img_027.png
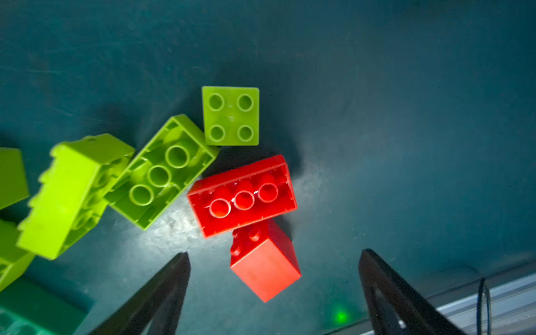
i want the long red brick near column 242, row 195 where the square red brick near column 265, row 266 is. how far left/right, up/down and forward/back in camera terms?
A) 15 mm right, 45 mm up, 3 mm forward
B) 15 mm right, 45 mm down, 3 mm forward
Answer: B
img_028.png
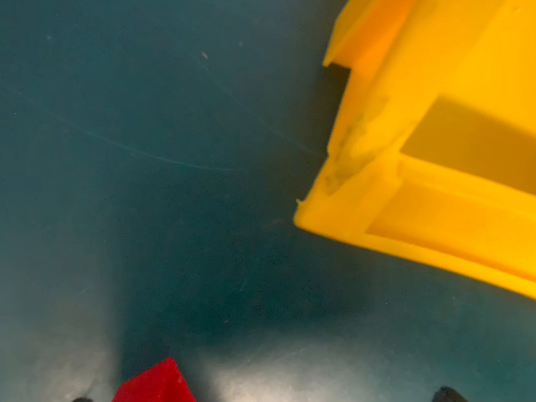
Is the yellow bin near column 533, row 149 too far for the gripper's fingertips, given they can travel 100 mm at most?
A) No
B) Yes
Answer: B
